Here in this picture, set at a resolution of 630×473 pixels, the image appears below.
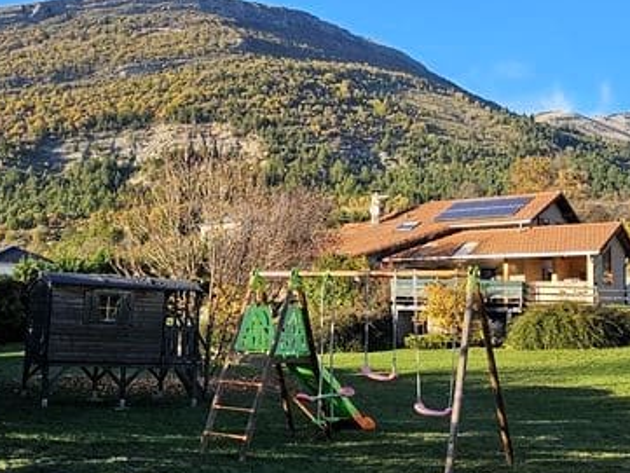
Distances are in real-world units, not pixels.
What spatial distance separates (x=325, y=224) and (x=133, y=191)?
25469mm

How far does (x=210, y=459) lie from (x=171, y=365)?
18.5ft

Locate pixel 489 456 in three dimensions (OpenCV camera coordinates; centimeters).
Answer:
(202, 257, 1032)

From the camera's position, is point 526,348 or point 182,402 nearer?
point 182,402

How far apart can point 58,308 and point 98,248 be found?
25612 mm

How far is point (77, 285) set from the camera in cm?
1467

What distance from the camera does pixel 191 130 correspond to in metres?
78.3

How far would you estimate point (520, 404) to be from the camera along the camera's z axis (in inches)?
616

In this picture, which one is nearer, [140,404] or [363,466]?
[363,466]

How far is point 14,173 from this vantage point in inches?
2753

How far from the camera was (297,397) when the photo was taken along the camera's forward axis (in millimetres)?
12019

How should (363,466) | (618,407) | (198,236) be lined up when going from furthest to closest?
(198,236) → (618,407) → (363,466)

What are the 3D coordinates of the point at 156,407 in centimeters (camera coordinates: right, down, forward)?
(-280, 298, 1497)

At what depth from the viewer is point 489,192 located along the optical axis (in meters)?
67.8

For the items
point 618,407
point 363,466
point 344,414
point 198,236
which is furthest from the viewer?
point 198,236

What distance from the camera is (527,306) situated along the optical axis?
106ft

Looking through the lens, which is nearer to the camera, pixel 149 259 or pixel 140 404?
pixel 140 404

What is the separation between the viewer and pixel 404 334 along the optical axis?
104ft

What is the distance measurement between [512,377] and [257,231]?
9.05 m

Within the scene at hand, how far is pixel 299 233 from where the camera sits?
31.2 metres

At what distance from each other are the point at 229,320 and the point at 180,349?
5.67 meters

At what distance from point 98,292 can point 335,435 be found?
5.29m

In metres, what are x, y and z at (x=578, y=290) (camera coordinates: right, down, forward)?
(9.69, 1.99, 32.80)
